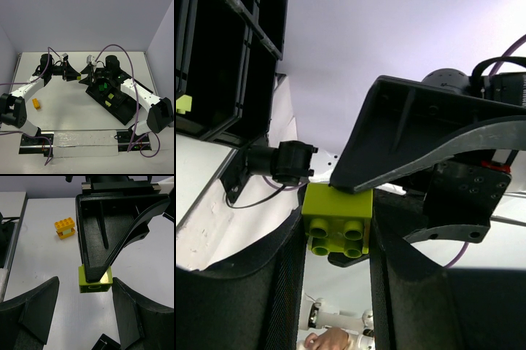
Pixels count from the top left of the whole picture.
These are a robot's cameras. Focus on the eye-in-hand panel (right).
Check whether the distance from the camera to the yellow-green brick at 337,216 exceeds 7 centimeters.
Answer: Yes
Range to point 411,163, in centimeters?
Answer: 13.6
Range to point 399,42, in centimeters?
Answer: 66.6
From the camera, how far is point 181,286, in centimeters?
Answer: 4.1
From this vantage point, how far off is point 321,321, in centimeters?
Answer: 116.1
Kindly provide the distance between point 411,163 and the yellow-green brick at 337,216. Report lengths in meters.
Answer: 0.044
